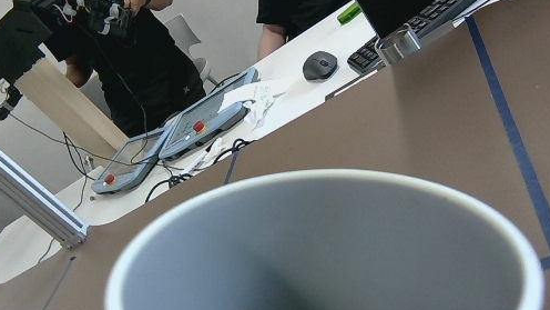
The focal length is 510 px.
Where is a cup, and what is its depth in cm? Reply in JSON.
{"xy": [316, 277], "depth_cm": 14.2}
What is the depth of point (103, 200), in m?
1.502
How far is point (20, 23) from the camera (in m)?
1.490
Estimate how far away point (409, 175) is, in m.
0.514
